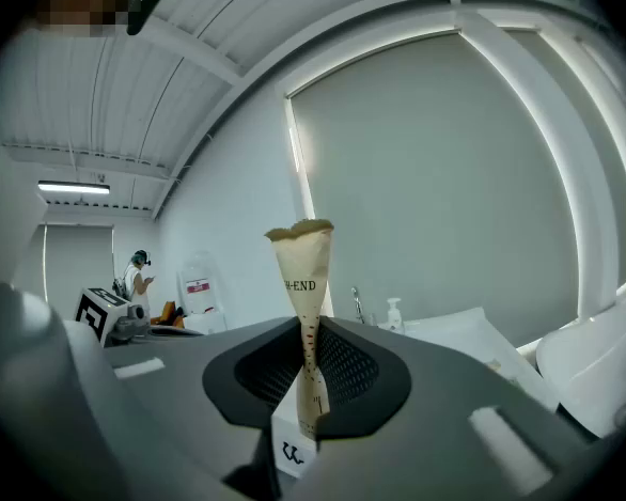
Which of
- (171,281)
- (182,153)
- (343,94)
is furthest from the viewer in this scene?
(171,281)

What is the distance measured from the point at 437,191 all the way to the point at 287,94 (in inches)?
51.95

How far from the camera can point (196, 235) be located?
1.576m

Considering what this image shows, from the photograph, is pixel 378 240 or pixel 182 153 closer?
pixel 378 240

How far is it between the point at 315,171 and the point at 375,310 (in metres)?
0.890

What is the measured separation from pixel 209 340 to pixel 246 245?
1104mm

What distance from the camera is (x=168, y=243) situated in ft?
7.562

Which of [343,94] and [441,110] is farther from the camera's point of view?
[343,94]

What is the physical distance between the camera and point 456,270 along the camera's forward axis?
0.605 m

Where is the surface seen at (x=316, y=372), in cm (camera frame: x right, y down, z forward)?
(0.2, 8.7, 10.1)

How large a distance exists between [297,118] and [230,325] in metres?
1.789

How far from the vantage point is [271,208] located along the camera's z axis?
0.946m

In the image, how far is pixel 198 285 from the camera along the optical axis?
1212 mm

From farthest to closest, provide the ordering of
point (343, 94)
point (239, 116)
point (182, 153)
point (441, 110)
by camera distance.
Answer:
point (182, 153) → point (239, 116) → point (343, 94) → point (441, 110)

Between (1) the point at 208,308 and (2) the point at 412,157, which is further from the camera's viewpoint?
(1) the point at 208,308

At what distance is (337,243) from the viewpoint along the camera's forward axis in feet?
2.955

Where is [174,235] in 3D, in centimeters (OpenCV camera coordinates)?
(-216.6, -20.2, 206.9)

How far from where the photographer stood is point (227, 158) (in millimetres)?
1226

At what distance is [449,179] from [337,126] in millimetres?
730

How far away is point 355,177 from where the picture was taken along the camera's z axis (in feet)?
2.712

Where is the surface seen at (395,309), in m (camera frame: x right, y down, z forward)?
(0.318, 0.231, 0.569)

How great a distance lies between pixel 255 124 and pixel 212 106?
2.415 feet

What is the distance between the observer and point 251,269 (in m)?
1.063
